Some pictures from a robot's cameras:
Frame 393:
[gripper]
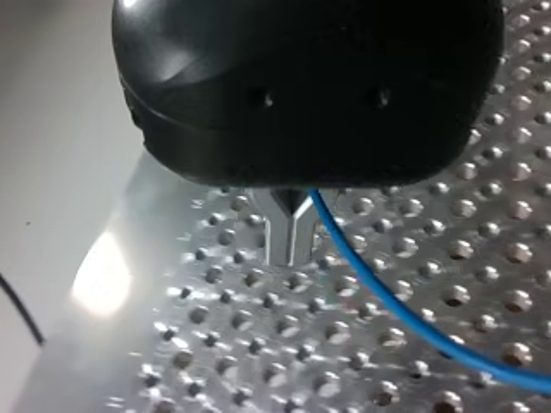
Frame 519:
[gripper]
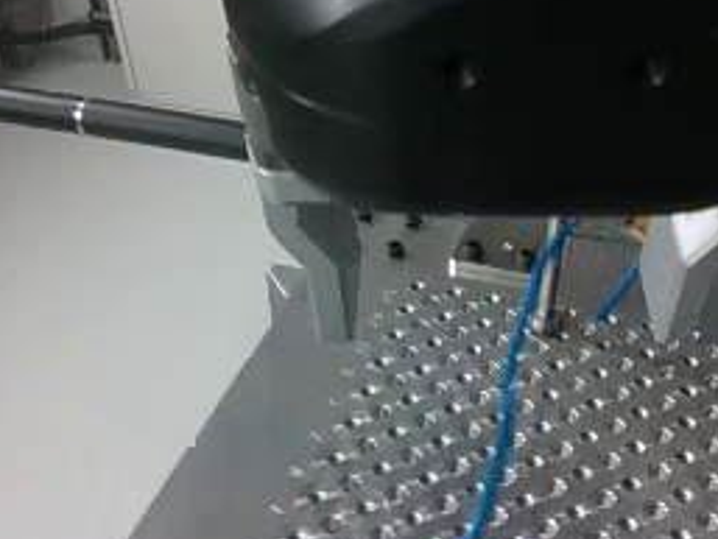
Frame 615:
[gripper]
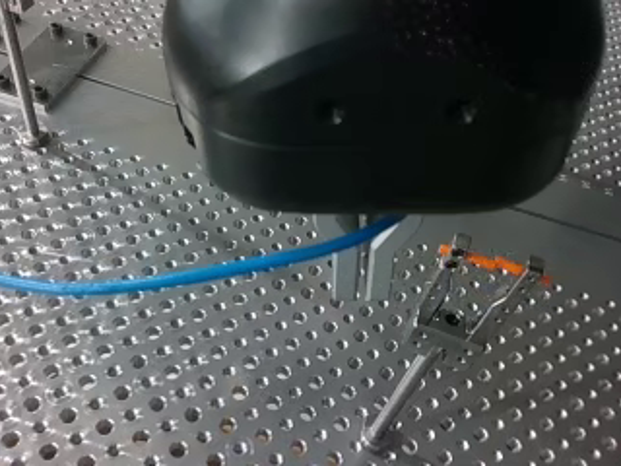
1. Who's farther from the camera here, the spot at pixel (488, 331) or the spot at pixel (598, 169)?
The spot at pixel (598, 169).
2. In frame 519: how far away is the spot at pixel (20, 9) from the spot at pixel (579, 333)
Roughly 219.1 cm.
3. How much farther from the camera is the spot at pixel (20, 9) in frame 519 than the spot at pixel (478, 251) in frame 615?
181.8 cm.
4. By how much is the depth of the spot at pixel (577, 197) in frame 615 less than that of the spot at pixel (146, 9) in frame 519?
143.0 cm.
